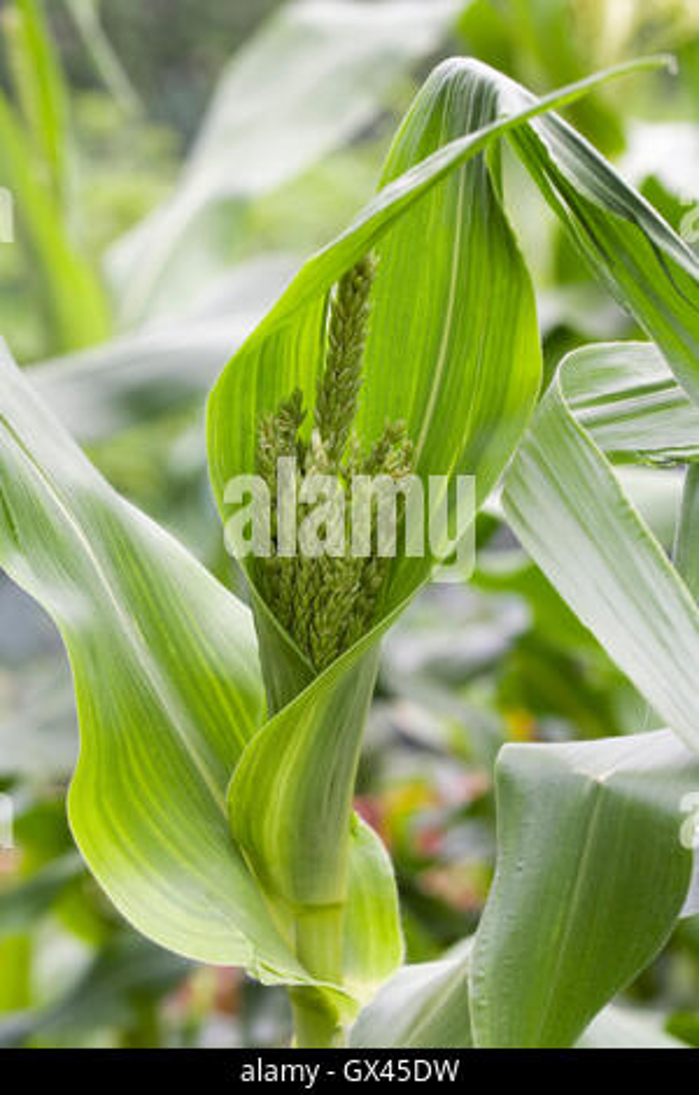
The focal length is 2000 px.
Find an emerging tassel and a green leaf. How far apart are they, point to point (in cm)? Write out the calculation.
Emerging tassel: pixel (334, 453), depth ≈ 68.0 cm
Green leaf: pixel (448, 418), depth ≈ 72.8 cm
Gap across the image ≈ 4.4 cm
Depth gap = 72.8 - 68.0 = 4.8 cm
Distance = sqrt(gap across the image^2 + depth gap^2) = sqrt(4.4^2 + 4.8^2) = 6.5 cm
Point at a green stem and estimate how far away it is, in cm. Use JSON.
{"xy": [325, 968], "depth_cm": 78.8}
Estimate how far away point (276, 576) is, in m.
0.705
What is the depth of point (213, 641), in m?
0.811
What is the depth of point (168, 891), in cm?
73.4
